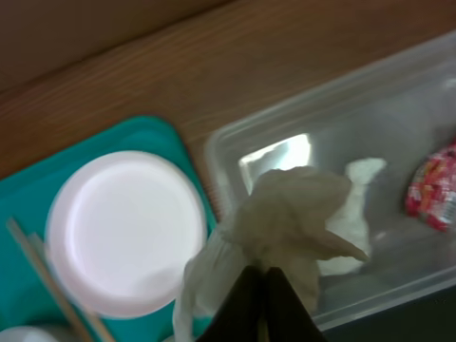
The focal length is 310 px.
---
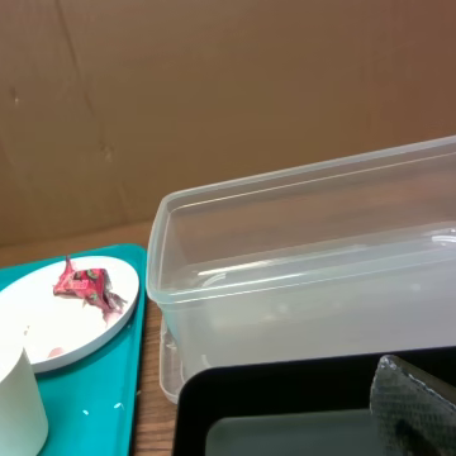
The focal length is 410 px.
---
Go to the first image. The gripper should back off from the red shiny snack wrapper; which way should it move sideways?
left

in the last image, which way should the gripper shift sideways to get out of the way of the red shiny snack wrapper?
right

